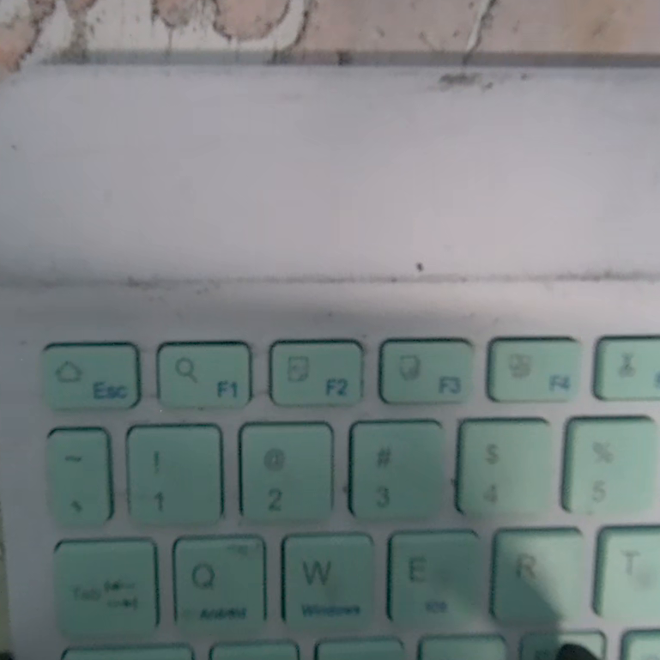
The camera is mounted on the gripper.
(1) Tell me if the green keypad located at <282, 451> is wider than 3 centimeters.
Options: Yes | No
Solution: No
(2) Work out how far the green keypad located at <282, 451> is from the camera's viewpoint.
Options: 17 centimeters | 8 centimeters | 36 centimeters
Solution: 8 centimeters
